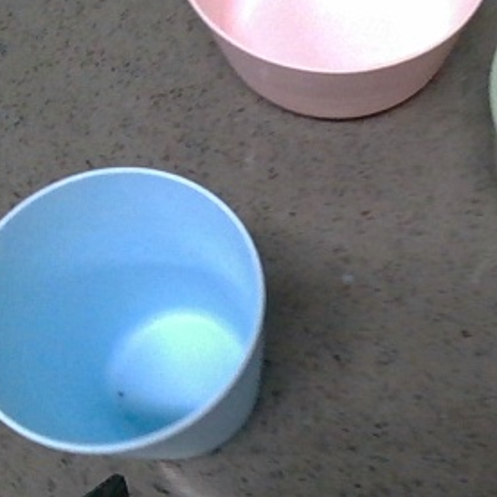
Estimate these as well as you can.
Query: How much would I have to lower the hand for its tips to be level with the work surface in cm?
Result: 14.7cm
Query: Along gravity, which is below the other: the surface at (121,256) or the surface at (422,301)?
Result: The surface at (422,301)
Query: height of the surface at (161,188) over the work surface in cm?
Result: 7.9cm
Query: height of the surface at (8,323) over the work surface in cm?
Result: 6.6cm
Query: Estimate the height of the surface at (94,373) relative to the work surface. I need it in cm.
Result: 1.5cm
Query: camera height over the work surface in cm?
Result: 24.8cm
